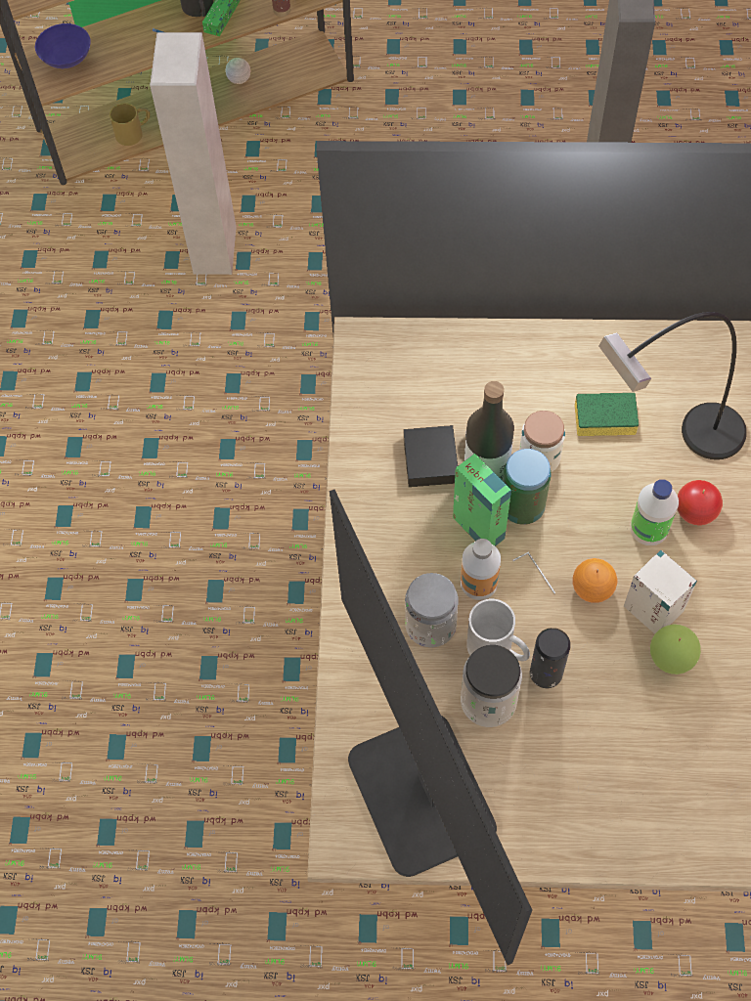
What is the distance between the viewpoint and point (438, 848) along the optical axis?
214.8cm

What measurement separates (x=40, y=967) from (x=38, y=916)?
10.4 centimetres

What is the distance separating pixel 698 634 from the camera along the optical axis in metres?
2.305

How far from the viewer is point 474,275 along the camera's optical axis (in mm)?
2540

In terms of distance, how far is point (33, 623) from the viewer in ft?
10.867

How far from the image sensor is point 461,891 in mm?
3011

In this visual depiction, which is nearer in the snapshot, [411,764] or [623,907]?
[411,764]

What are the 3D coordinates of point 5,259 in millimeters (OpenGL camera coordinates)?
(-984, 641, -3791)

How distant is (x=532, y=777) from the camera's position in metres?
2.204

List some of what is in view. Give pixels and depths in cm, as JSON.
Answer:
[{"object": "box", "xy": [659, 592], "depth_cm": 220.6}]

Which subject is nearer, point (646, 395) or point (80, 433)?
point (646, 395)

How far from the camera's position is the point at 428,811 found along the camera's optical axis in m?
2.174

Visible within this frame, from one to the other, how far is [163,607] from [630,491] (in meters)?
1.316

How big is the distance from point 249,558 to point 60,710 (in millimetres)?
556

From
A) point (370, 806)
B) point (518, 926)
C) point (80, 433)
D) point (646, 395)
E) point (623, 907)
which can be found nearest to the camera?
point (518, 926)

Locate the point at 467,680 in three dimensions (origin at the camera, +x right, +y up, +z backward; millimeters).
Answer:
(138, -270, -2132)

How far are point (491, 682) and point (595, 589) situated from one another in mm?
271

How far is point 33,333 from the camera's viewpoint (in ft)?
12.075
